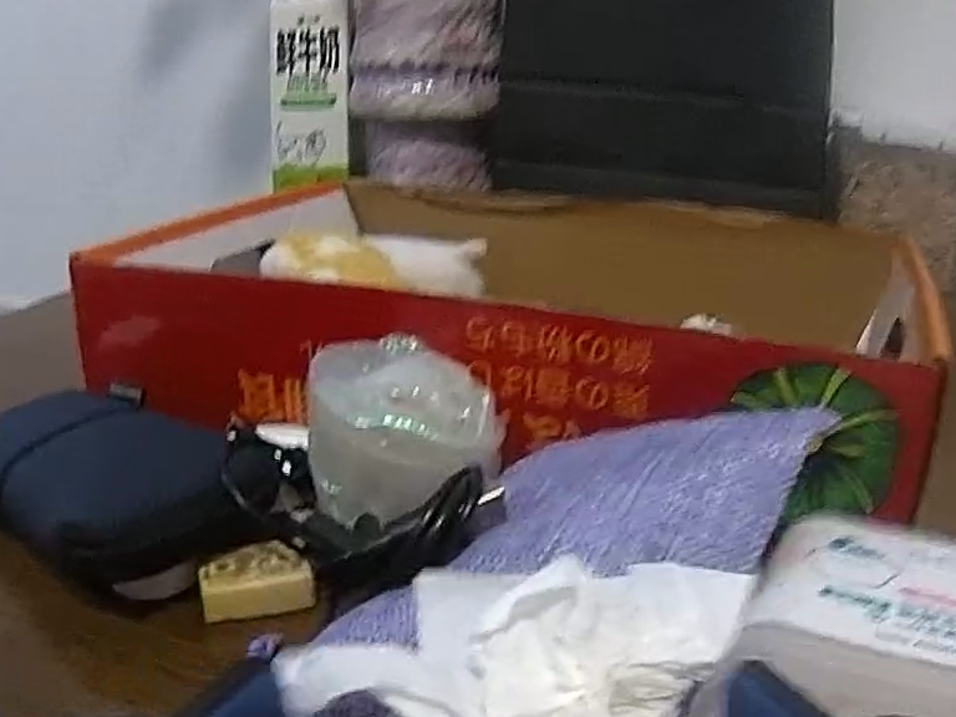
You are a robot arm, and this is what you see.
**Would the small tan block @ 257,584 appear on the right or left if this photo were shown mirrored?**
right

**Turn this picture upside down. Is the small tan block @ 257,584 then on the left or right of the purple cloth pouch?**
right

